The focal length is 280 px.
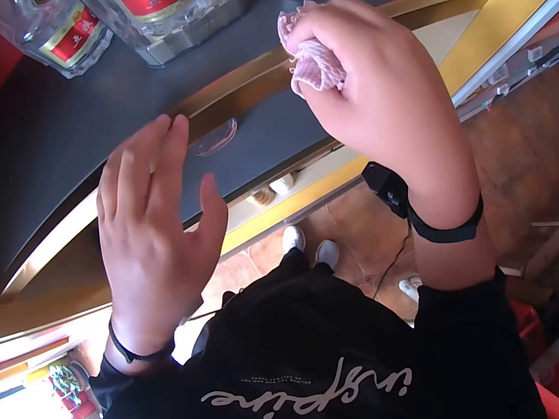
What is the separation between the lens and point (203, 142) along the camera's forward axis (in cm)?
60.6

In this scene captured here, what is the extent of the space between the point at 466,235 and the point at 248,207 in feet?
2.673

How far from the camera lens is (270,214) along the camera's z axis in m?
0.987

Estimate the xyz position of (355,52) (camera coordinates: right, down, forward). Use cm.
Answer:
(4.0, -8.7, 13.6)

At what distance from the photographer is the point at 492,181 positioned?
1382 millimetres

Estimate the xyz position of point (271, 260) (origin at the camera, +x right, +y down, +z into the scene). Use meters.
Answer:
(-0.044, 0.281, 1.543)

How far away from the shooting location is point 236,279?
1.568 meters

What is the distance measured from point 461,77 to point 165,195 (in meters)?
0.450

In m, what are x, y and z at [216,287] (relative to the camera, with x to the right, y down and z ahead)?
(-0.364, 0.445, 1.560)

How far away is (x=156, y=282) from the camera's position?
0.601ft

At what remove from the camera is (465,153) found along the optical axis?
15.8 cm

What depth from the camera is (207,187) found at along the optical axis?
21.5 centimetres

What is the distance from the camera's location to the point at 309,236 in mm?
1510

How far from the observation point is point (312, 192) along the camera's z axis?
995 mm
